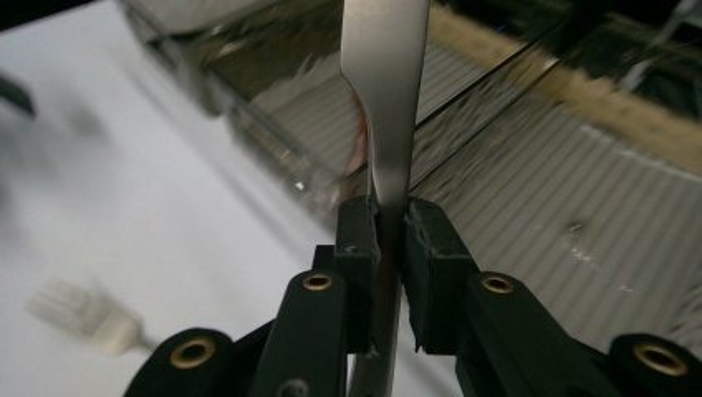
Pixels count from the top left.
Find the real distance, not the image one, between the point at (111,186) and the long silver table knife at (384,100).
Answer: 283 millimeters
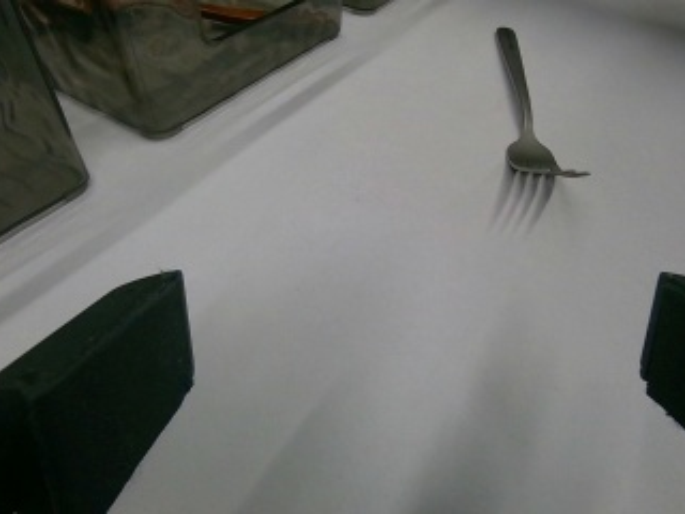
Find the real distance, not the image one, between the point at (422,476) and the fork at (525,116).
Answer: 190 millimeters
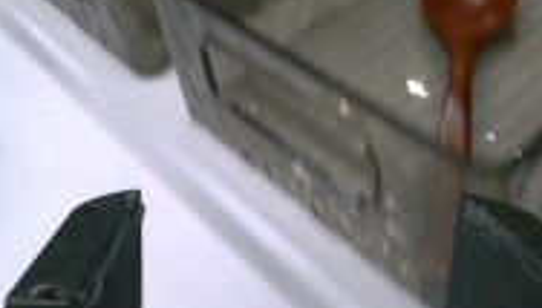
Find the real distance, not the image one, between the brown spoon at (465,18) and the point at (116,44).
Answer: 160 millimeters
